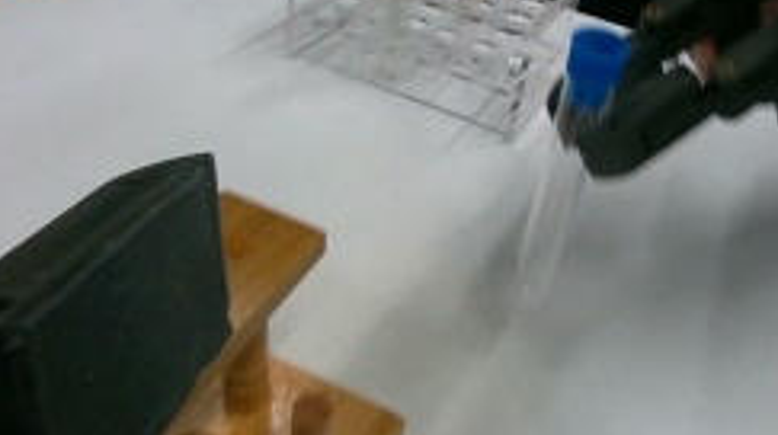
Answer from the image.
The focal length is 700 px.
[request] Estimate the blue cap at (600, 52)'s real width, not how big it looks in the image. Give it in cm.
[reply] 1.5 centimetres
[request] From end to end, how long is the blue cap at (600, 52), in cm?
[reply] 2.3 centimetres
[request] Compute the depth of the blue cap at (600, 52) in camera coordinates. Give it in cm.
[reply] 19.3 centimetres
